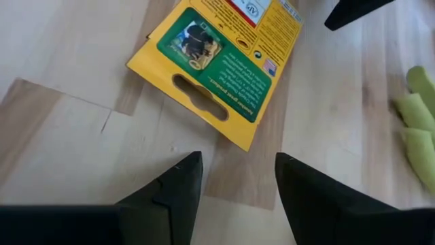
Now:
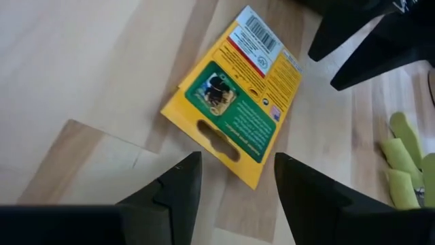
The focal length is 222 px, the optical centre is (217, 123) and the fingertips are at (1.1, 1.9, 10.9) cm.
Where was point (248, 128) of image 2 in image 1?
[238, 84]
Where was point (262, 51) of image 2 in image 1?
out of view
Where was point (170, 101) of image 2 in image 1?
[139, 53]
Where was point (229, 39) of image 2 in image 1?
out of view
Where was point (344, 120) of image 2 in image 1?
[353, 77]
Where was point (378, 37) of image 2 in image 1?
out of view
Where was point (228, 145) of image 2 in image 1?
[214, 103]
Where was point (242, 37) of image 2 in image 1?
out of view
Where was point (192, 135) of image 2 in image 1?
[169, 92]
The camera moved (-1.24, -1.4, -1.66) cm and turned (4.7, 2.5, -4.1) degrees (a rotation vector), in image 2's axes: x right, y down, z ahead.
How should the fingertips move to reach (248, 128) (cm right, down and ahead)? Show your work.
Match in image 1: (238, 84)
Lens distortion: small
With the camera's turn undone = (238, 84) rotated by (-4.7, -2.5, 4.1) degrees = (230, 104)
Shift in y = 104 - 128 = -24 px
Pixels from centre = 104 - 123 = -19 px
Depth = (focal length * move down - pixels from centre * move ahead) / shift = (222 * (-1.4) - (-19) * (-1.66)) / (-24) = (-310.8 - 31.54) / (-24) = -342.34 / (-24) = 14.3 cm
Right of the camera = (x - centre x) * depth / focal length = (248 - 217) * 14.3 / 222 = 2.0 cm
Down from the camera = (y - centre y) * depth / focal length = (128 - 123) * 14.3 / 222 = 0.3 cm
Offset = (right, down, depth) - fingertips = (2.0, 0.3, 14.3) - (1.1, 1.9, 10.9) = (0.9, -1.6, 3.4) cm
Between the fingers? no
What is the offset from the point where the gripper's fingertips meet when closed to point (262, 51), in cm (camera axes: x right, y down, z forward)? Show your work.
Match in image 1: out of view, so can't triangulate
Depth ≈ 16.3 cm
Right of the camera = (x - centre x) * depth / focal length = (262 - 217) * 16.3 / 222 = 3.3 cm
Down from the camera = (y - centre y) * depth / focal length = (51 - 123) * 16.3 / 222 = -5.3 cm
Offset = (right, down, depth) - fingertips = (3.3, -5.3, 16.3) - (1.1, 1.9, 10.9) = (2.2, -7.2, 5.4) cm
Between the fingers? no
